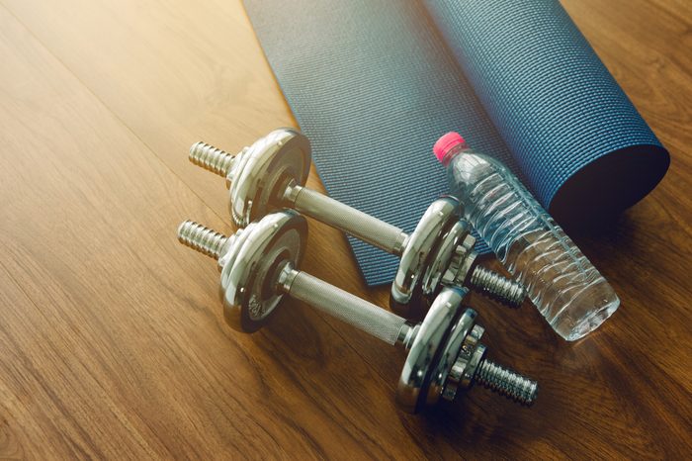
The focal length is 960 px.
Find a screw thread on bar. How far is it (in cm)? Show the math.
Pixel: (506, 382)
Edges: (477, 368), (535, 396)
Size in the image = sqrt((535 - 477)**2 + (396 - 368)**2) = 64 px
Real size ~ 5.5 cm
Depth = focal length * real size / size in the image = 960 * 5.5 / 64 = 82.5 cm
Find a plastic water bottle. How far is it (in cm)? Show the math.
Pixel: (528, 241)
Edges: (441, 138), (597, 326)
Size in the image = sqrt((597 - 441)**2 + (326 - 138)**2) = 244 px
Real size ~ 24.0 cm
Depth = focal length * real size / size in the image = 960 * 24.0 / 244 = 94.4 cm
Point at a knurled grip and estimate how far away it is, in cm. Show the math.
Pixel: (346, 307)
Edges: (292, 281), (398, 332)
Size in the image = sqrt((398 - 292)**2 + (332 - 281)**2) = 118 px
Real size ~ 10.5 cm
Depth = focal length * real size / size in the image = 960 * 10.5 / 118 = 85.4 cm
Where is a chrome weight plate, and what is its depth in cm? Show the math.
Pixel: (427, 350)
Edges: (404, 410), (452, 289)
Size in the image = sqrt((452 - 404)**2 + (410 - 289)**2) = 130 px
Real size ~ 10.6 cm
Depth = focal length * real size / size in the image = 960 * 10.6 / 130 = 78.3 cm
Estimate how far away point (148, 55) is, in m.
1.09
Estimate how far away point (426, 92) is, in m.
1.06
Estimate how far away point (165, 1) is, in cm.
114.8
